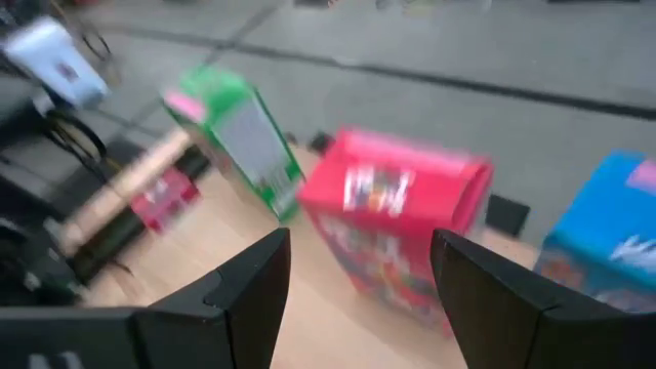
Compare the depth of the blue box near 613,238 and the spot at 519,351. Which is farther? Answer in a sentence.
Between the blue box near 613,238 and the spot at 519,351, the more distant from the lens is the blue box near 613,238.

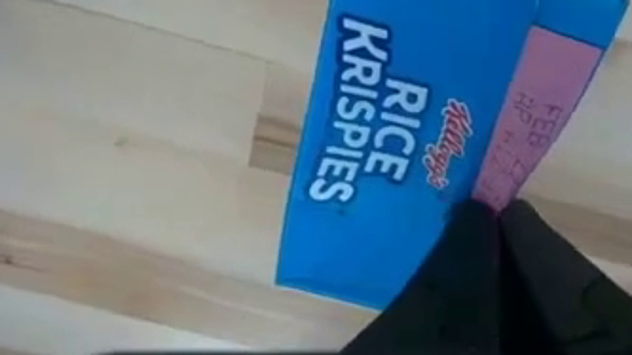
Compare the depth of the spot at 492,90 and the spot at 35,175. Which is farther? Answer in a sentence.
Between the spot at 492,90 and the spot at 35,175, the more distant from the lens is the spot at 35,175.

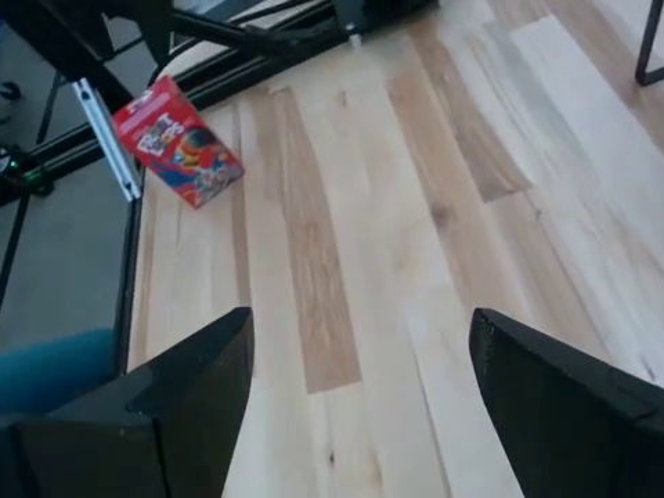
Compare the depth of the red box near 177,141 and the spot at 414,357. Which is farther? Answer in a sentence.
Between the red box near 177,141 and the spot at 414,357, the more distant from the lens is the red box near 177,141.

